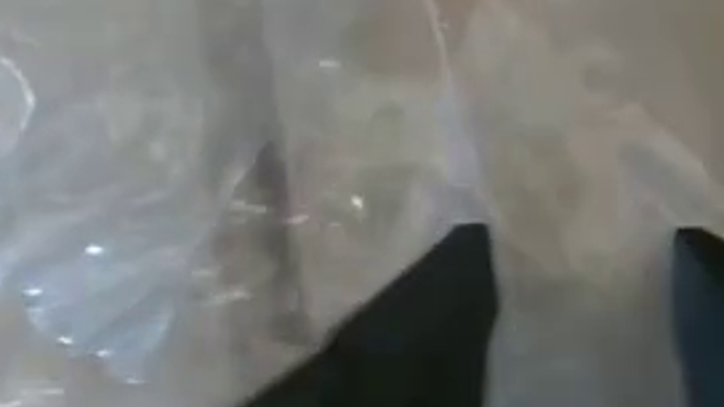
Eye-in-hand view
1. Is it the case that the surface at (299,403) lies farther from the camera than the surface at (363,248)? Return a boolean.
False
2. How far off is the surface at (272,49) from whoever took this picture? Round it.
0.11 meters
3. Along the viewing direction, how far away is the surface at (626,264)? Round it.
0.10 meters
